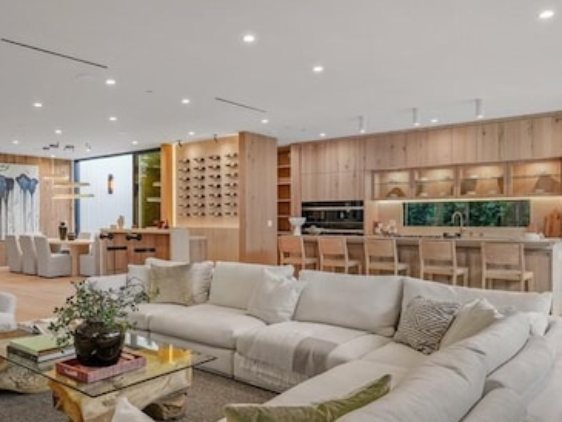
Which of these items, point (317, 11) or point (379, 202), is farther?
point (379, 202)

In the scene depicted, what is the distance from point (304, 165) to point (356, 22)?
690 cm

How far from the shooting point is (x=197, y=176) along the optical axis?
10303mm

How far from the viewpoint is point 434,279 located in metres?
6.91

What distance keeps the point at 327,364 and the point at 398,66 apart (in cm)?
363

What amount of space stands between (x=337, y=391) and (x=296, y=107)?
5.55m

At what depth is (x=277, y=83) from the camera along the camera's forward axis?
20.0 feet

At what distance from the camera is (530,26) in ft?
14.8

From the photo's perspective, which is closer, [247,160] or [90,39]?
[90,39]

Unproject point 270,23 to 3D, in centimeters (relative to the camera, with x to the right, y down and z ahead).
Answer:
(-10, -155, 421)

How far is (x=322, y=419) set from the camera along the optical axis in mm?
1308

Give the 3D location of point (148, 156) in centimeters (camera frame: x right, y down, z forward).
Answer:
(-316, -129, 1166)

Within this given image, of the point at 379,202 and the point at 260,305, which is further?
the point at 379,202

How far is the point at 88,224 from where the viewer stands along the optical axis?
13104mm

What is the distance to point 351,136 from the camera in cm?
1034

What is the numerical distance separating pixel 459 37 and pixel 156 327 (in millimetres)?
3665

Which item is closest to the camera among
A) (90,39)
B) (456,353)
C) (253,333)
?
(456,353)

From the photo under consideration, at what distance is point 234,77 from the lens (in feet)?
18.9

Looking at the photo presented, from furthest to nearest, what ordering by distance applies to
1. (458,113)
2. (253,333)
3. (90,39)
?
(458,113) > (90,39) > (253,333)

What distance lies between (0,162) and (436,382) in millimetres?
12528

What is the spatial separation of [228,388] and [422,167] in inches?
285

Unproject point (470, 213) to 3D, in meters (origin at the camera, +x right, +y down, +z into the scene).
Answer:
(3.41, 0.05, 9.58)

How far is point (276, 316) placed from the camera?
150 inches
